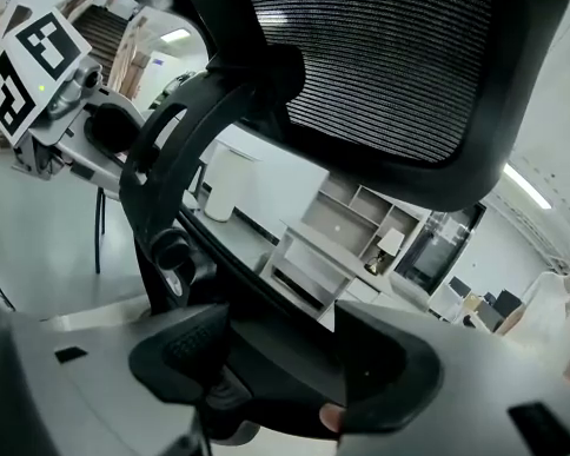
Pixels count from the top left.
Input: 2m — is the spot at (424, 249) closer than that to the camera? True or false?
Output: False.
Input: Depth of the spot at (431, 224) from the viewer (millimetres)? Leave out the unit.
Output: 3430
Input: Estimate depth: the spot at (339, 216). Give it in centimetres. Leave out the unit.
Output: 160.4
